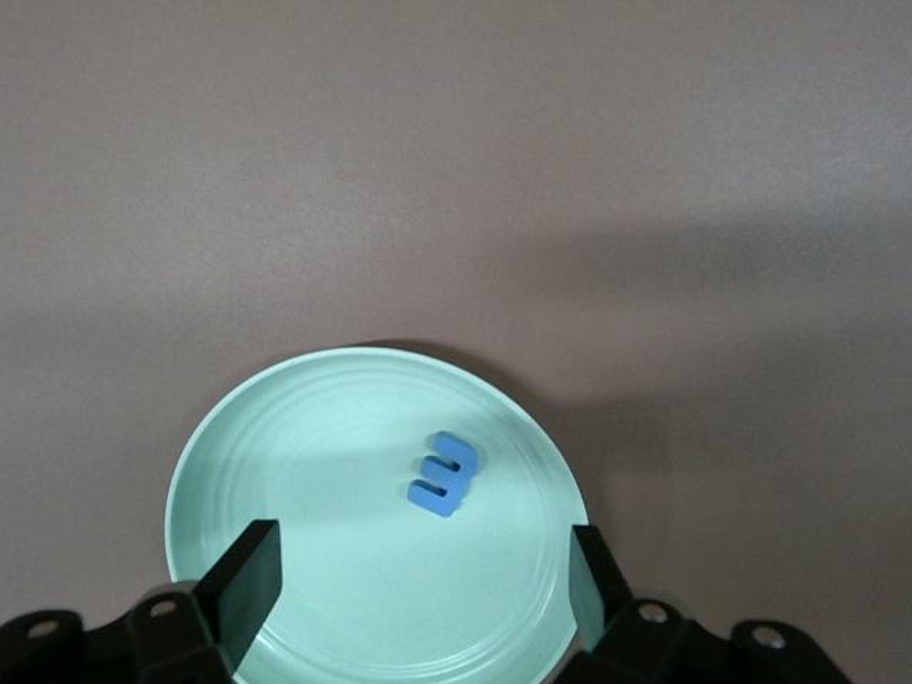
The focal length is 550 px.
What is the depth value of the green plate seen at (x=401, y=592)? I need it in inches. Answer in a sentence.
Its depth is about 11.1 inches.

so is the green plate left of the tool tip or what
Yes.

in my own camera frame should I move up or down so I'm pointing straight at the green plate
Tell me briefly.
Down in the wrist-cam view.

